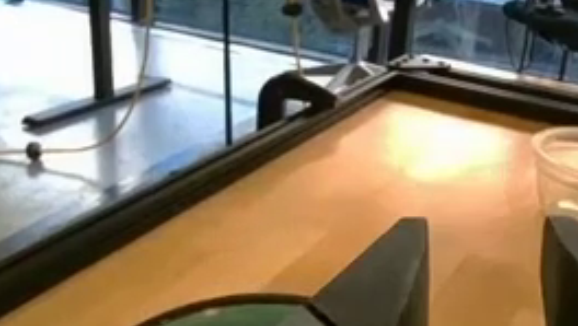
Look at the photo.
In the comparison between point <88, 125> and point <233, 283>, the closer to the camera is point <233, 283>.
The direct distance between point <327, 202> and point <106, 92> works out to 2.5 meters.
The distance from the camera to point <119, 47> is 3.5 meters.
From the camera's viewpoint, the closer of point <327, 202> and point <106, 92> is point <327, 202>.
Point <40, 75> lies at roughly 3.3 meters from the camera.
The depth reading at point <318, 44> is 3.2 meters.
